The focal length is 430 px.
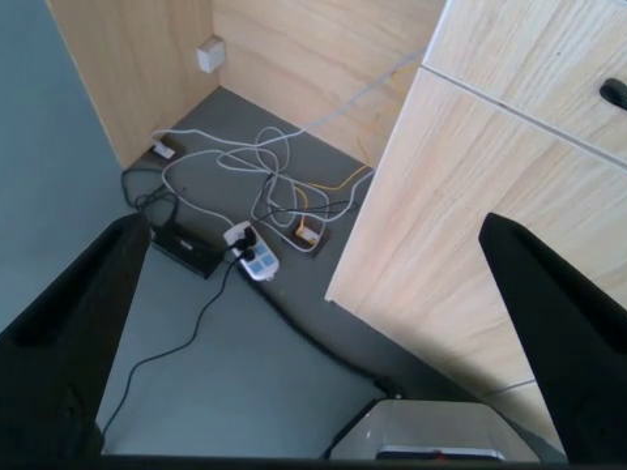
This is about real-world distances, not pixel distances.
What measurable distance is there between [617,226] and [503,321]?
0.29 metres

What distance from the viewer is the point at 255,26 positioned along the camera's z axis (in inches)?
45.02

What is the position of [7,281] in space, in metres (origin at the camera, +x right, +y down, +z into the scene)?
(-0.758, 0.115, 1.026)

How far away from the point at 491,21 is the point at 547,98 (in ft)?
0.31

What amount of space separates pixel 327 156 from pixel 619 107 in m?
0.93

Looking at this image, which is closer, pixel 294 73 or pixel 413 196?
pixel 413 196

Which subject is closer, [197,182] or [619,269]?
[619,269]

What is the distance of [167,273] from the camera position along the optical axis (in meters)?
1.08

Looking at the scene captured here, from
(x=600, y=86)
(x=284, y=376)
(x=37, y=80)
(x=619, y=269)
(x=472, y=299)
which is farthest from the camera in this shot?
(x=37, y=80)

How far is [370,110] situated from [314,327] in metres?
0.57

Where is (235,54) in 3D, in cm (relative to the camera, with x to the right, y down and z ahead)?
(-22.6, -52.1, 125.1)

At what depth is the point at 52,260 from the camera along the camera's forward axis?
3.494 feet

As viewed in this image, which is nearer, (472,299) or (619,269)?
(619,269)

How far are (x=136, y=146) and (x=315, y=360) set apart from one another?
2.486ft

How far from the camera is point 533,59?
1.368 feet

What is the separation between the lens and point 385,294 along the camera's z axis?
0.89m

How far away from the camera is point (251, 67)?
125.6 centimetres

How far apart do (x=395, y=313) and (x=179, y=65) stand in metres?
0.87

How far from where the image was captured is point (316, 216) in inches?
47.28

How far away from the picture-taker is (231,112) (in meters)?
1.34

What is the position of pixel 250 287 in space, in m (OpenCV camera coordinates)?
(-0.162, 0.136, 1.095)

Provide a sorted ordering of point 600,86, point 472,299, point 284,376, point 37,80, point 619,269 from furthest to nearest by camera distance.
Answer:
point 37,80
point 284,376
point 472,299
point 619,269
point 600,86

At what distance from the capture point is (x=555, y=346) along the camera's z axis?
0.10m
